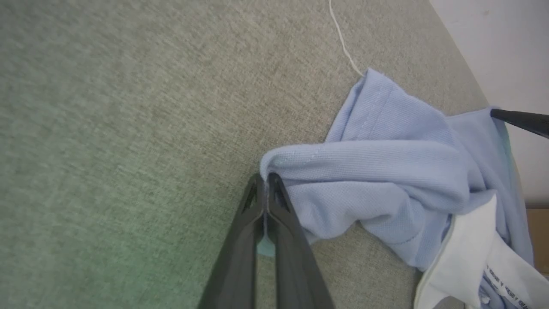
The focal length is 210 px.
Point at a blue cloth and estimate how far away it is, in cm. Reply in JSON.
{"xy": [408, 165], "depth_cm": 11.2}
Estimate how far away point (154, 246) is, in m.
0.08
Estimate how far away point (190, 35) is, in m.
0.09
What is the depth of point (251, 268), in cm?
6.0
